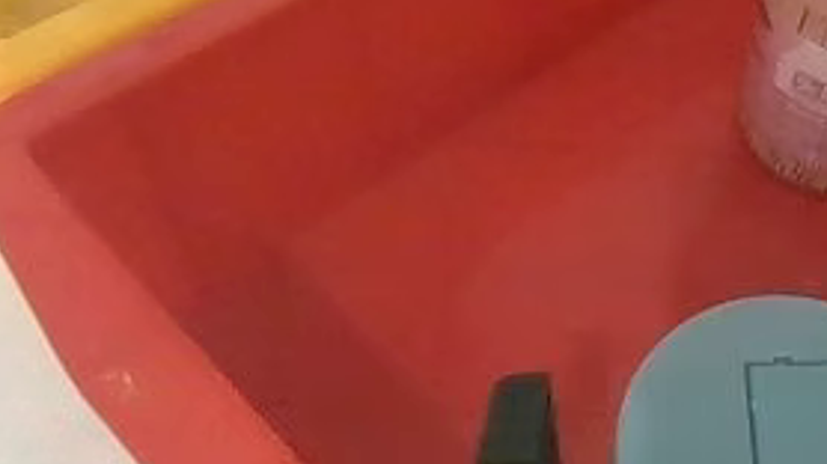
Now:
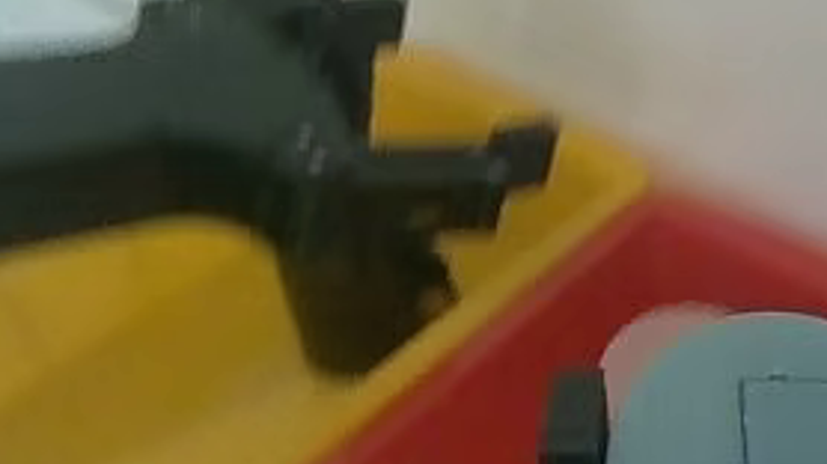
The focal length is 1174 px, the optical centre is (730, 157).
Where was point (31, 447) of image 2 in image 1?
out of view
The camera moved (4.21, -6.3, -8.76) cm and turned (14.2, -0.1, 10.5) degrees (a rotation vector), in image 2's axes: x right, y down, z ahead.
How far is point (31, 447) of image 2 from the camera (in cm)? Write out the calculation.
In image 1: out of view, so can't triangulate
Depth by eye ≈ 40.8 cm
